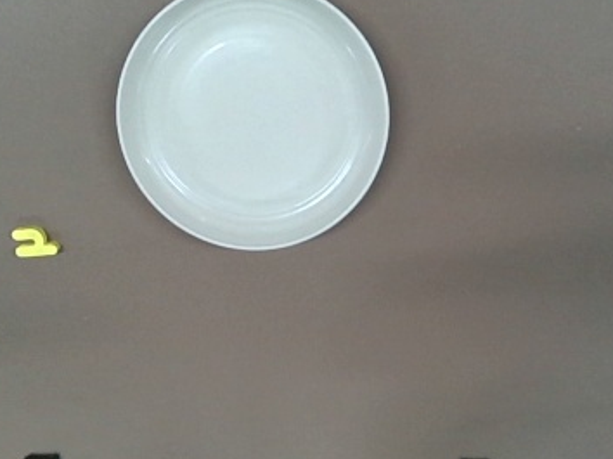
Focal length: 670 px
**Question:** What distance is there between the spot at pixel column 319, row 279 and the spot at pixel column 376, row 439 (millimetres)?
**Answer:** 161 millimetres

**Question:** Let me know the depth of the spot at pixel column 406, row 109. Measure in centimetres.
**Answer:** 50.8 centimetres

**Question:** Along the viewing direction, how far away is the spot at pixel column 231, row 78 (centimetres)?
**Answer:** 49.7 centimetres

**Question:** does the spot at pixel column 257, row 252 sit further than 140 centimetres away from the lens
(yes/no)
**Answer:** no

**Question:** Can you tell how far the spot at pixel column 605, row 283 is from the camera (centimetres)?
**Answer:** 55.0 centimetres

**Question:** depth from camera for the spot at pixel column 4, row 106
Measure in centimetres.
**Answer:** 50.8 centimetres

